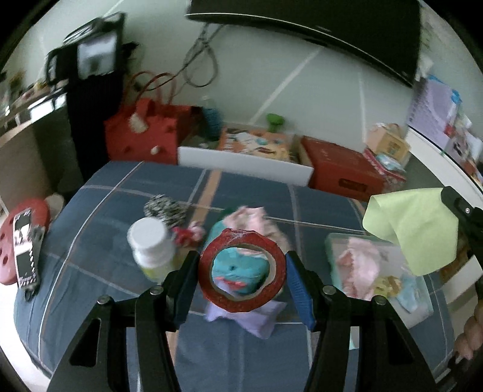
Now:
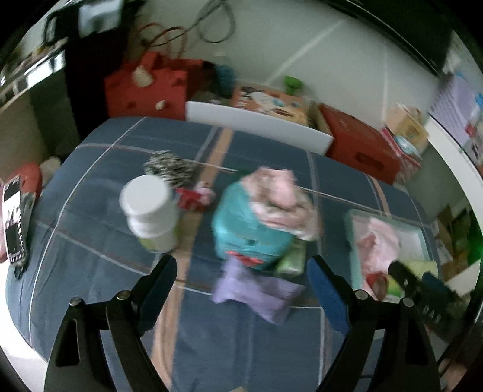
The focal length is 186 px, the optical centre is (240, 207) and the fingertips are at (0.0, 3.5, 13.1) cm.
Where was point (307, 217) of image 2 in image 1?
[278, 244]
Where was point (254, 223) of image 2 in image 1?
[233, 252]
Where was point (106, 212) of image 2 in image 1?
[112, 248]
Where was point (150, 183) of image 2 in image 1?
[152, 224]
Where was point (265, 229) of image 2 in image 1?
[243, 257]
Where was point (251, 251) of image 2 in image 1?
[233, 275]
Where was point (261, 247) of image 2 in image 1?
[241, 271]
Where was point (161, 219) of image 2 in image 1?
[161, 252]
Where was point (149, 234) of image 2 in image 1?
[151, 264]
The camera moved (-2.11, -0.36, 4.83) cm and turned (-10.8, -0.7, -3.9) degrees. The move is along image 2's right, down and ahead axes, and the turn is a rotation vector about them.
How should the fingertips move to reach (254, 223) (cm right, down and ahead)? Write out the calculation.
In image 1: (233, 252)
Lens distortion: small
With the camera's turn undone = (233, 252) rotated by (10.8, 0.7, 3.9) degrees = (234, 216)
Shift in x = 234 - 254 = -20 px
Pixels from centre = 234 - 240 = -6 px
Depth = (focal length * move right - pixels from centre * move ahead) / shift = (186 * (-2.11) - (-6) * 4.83) / (-20) = (-392.46 - (-28.98)) / (-20) = -363.48 / (-20) = 18.2 cm
Right of the camera = (x - centre x) * depth / focal length = (254 - 240) * 18.2 / 186 = 1.4 cm
Down from the camera = (y - centre y) * depth / focal length = (223 - 207) * 18.2 / 186 = 1.6 cm
Offset = (right, down, depth) - fingertips = (1.4, 1.6, 18.2) - (0.0, 3.5, 13.1) = (1.4, -1.9, 5.1) cm
If I closed now, would that point be between the fingertips? no
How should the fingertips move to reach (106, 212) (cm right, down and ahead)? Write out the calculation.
In image 1: (112, 248)
Lens distortion: too large to triangulate
Estimated depth ≈ 24.2 cm
Right of the camera ≈ -21.7 cm
Down from the camera ≈ 0.8 cm
Offset = (right, down, depth) - fingertips = (-21.7, 0.8, 24.2) - (0.0, 3.5, 13.1) = (-21.7, -2.7, 11.1) cm
If I closed now, would that point be between the fingertips? no
